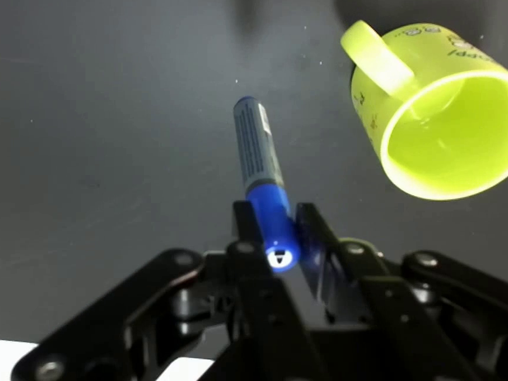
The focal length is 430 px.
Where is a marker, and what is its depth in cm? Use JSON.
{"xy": [264, 190], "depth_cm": 17.8}
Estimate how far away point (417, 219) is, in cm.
41.1
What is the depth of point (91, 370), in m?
0.083
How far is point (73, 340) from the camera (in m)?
0.089
